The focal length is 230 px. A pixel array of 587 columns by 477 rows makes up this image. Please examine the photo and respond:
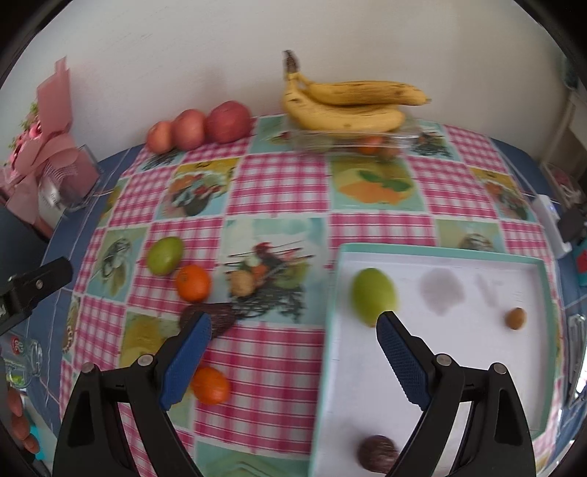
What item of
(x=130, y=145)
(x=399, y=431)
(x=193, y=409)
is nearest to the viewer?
(x=399, y=431)

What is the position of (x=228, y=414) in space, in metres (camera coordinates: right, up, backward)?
(-0.058, -0.148, -0.160)

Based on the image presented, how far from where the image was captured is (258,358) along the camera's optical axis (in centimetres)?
18.5

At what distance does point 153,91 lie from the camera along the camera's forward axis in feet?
1.020

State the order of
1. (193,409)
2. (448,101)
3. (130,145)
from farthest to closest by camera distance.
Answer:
(130,145), (448,101), (193,409)

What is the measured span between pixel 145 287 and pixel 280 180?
217 mm

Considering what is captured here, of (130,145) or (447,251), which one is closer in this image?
(447,251)

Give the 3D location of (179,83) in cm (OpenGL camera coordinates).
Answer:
(-22.1, 32.9, -30.7)

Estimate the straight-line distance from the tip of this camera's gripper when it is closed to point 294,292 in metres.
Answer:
0.081

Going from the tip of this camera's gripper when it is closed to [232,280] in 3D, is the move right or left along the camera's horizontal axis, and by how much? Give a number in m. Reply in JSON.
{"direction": "left", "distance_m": 0.057}

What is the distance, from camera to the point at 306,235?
0.235m

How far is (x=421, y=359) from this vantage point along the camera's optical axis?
0.068 metres

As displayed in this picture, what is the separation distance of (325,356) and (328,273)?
8.4 centimetres

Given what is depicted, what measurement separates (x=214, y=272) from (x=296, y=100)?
227 millimetres

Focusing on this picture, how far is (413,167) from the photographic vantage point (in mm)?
268

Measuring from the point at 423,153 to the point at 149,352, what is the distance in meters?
0.459

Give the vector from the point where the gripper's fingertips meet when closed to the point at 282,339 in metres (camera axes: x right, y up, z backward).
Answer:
(-0.010, -0.042, -0.062)

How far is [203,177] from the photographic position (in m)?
0.299

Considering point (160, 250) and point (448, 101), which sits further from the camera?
point (448, 101)

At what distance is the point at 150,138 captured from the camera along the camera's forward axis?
32.9 cm

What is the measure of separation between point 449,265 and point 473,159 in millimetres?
247

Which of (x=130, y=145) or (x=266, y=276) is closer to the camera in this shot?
(x=266, y=276)

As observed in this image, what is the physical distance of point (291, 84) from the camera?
234 mm

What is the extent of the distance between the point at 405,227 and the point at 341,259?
0.093m

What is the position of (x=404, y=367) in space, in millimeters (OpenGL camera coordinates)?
(46, -47, -75)

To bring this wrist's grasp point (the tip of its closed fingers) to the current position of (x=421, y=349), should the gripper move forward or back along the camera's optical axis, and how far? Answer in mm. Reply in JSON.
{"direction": "back", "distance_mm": 56}

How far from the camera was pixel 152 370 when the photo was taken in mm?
62
